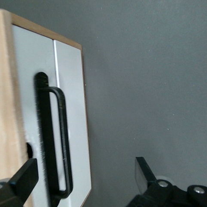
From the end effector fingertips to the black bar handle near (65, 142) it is 3.0 in.
